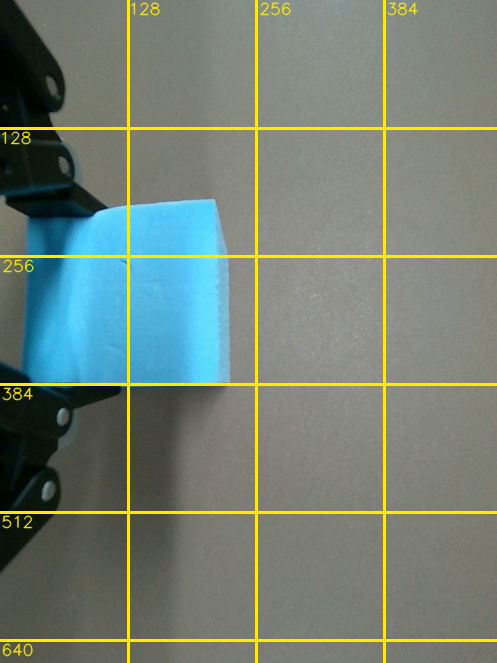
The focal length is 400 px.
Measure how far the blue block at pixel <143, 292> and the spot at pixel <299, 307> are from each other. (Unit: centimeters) 8.4 centimeters
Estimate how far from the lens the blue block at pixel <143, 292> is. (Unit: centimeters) 12.4 centimeters
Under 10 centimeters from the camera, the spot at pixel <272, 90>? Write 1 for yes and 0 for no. 0
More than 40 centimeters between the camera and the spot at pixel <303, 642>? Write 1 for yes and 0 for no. 0
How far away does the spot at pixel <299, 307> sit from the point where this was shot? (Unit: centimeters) 18.6 centimeters
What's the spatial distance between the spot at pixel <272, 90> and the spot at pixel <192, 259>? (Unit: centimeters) 13.0 centimeters
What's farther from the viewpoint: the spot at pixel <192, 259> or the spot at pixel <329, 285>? the spot at pixel <329, 285>
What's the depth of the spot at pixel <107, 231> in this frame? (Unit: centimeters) 12.7 centimeters
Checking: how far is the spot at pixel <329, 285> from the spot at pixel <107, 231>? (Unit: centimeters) 10.3 centimeters
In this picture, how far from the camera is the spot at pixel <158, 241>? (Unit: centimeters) 12.6 centimeters
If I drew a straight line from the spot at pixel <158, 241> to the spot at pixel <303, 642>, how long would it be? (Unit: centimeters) 17.1 centimeters
